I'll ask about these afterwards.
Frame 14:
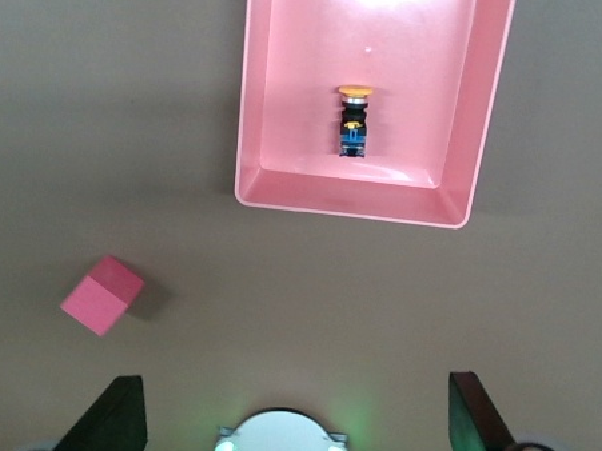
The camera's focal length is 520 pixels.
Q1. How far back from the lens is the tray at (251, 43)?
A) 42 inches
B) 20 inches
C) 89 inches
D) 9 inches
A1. B

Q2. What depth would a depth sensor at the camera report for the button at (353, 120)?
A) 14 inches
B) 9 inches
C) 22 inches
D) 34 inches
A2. C

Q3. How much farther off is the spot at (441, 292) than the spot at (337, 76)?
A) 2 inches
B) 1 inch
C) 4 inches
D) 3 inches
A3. C

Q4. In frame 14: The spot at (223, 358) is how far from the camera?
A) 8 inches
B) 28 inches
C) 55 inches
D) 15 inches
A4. B

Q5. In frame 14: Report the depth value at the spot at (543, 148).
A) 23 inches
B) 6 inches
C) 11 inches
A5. A

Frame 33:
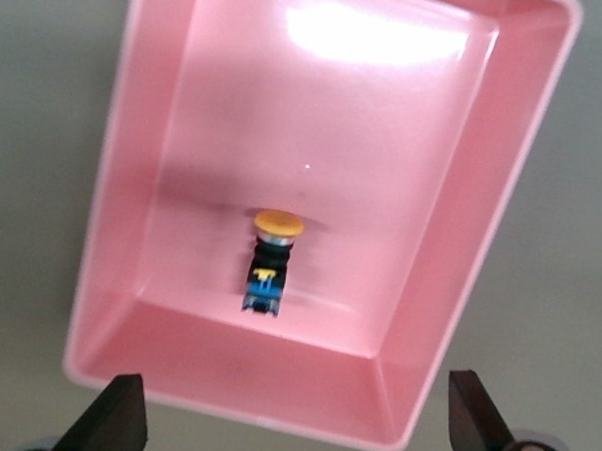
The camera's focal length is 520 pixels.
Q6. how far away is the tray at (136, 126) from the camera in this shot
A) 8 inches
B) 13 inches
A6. B

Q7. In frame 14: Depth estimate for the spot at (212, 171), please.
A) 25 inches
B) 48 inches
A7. A

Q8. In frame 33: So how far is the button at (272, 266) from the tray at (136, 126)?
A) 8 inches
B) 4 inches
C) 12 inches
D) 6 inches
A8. D

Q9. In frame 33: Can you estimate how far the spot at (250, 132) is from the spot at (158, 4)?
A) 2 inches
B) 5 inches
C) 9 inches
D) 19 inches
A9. B

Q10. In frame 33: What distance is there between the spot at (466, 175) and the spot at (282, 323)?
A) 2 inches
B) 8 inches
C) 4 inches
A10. B

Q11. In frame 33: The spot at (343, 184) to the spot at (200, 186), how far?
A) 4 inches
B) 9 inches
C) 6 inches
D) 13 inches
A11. A

